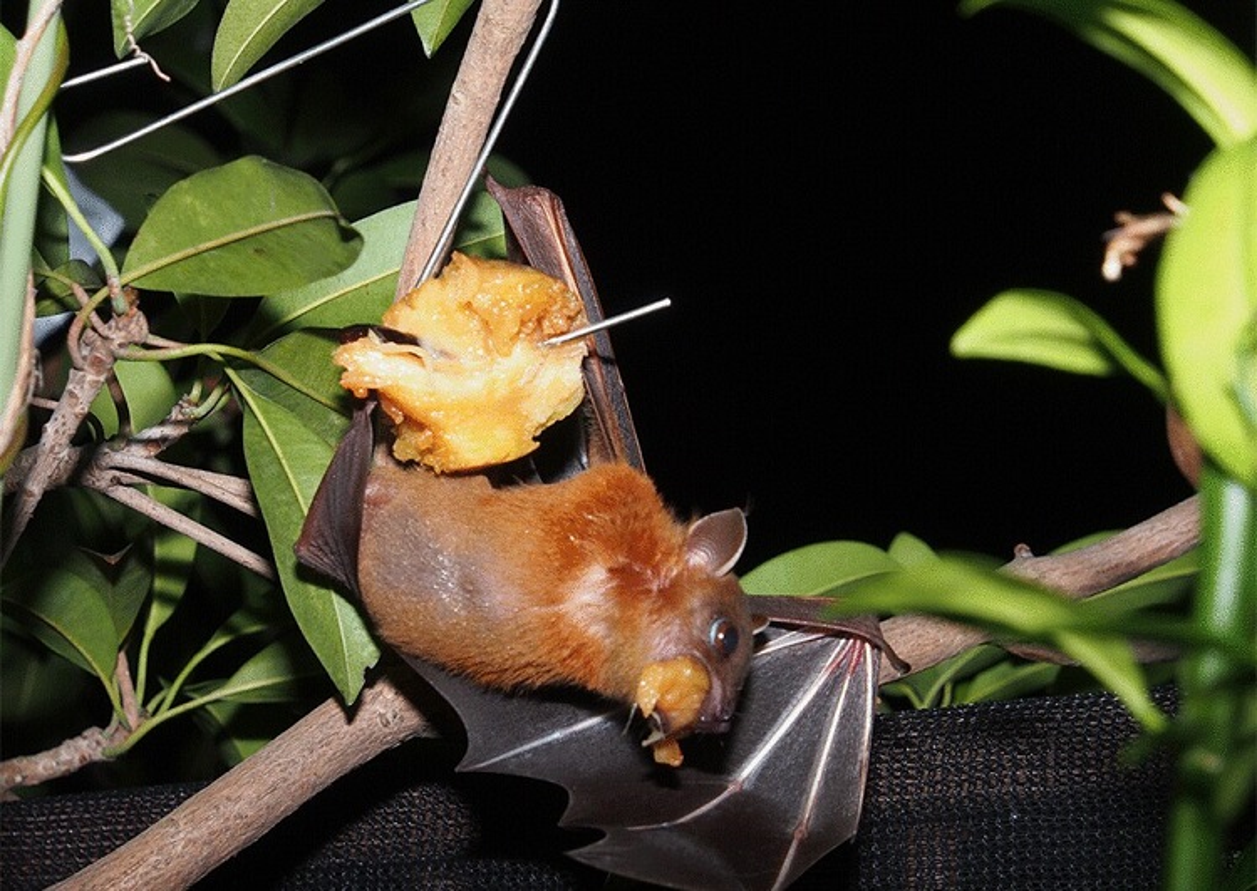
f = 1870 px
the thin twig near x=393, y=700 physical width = 17 millimetres.
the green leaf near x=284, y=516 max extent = 94 millimetres.
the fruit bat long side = 185 millimetres.
